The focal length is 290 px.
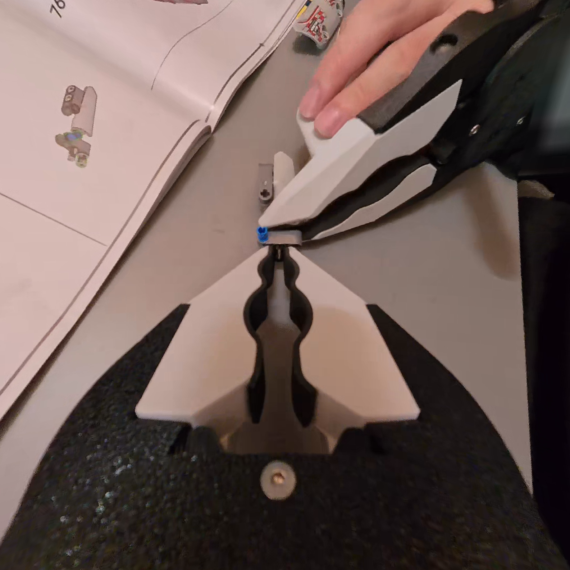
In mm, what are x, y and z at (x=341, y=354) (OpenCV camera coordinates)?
(15, 19, 79)

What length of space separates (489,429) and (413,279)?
0.462 ft

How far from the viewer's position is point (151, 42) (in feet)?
0.525

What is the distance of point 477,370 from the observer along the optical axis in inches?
7.48

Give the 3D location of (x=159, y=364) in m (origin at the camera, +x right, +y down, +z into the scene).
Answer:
(-0.033, 0.021, 0.075)

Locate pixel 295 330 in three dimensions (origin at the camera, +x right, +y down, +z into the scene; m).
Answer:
(0.005, 0.025, 0.159)

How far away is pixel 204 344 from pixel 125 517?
0.041m

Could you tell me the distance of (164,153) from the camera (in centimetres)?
14.6

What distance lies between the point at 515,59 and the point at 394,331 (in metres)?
0.124

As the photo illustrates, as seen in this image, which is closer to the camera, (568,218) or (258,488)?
(258,488)

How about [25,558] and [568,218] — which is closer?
[25,558]

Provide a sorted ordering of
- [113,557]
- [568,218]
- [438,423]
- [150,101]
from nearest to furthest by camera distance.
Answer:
[113,557] < [438,423] < [150,101] < [568,218]

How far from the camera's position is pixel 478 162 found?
0.174m

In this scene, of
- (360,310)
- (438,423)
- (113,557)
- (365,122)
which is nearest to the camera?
(113,557)

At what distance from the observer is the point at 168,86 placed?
0.164 m

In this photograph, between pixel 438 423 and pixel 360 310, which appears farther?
pixel 360 310

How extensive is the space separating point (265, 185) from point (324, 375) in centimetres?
11.5

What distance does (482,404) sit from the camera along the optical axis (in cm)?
18.4

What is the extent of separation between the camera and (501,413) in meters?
0.187

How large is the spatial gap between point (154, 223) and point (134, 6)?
0.128 m

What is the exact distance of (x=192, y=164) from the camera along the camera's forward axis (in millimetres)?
165

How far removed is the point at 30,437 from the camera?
114mm

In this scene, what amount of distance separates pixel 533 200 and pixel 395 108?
233 millimetres
